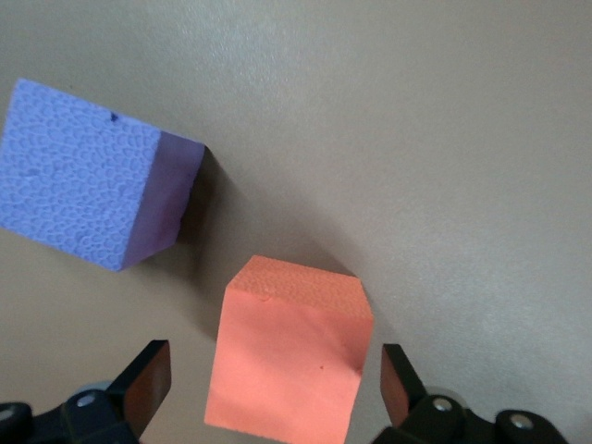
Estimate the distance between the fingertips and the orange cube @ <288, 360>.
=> ~0.9 inches
